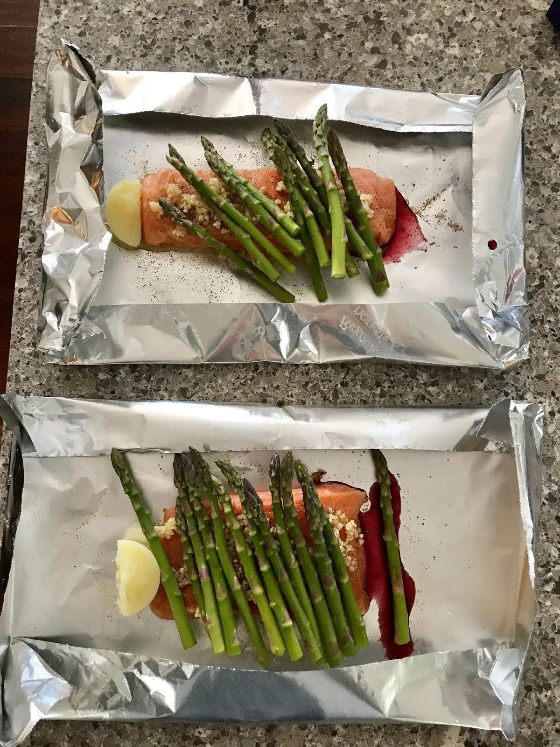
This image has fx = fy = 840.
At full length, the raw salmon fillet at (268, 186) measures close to 18.5 centimeters.
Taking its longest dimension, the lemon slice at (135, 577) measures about 5.1 centimeters.
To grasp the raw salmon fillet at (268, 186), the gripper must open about 5.6 centimeters.
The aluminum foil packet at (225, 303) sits 61.4 centimeters from the camera.
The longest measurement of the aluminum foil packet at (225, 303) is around 34.7 centimeters.
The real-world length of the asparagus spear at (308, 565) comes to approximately 14.7 centimeters.
